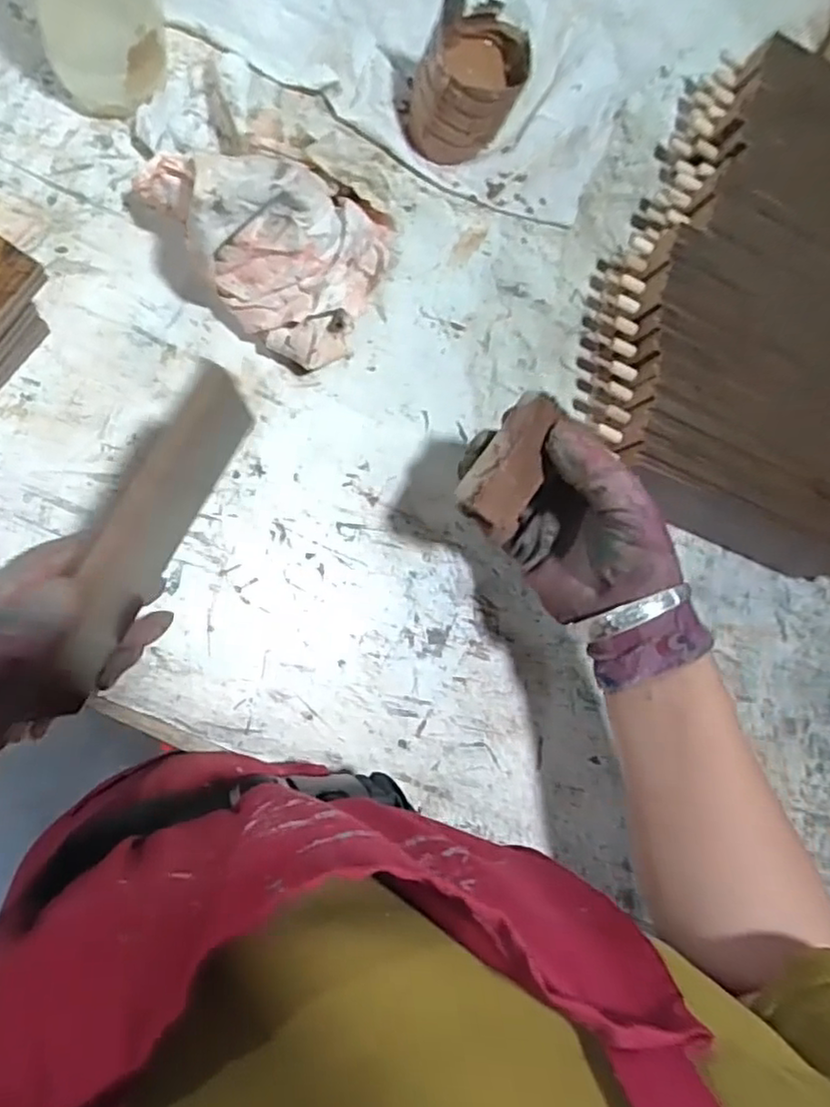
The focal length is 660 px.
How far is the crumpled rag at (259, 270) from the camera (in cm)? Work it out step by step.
Opposite edges: (147, 163), (364, 311)
Actual size ≈ 15.9 cm
Size in the image = √((364 − 147)² + (311 − 163)²) = 263 px
Depth = focal length × actual size / size in the image = 660 × 15.9 / 263 = 39.9 cm
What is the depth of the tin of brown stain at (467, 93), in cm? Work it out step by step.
Opposite edges: (497, 15), (434, 163)
Actual size ≈ 10.9 cm
Size in the image = √((497 − 434)² + (163 − 15)²) = 161 px
Depth = focal length × actual size / size in the image = 660 × 10.9 / 161 = 44.7 cm
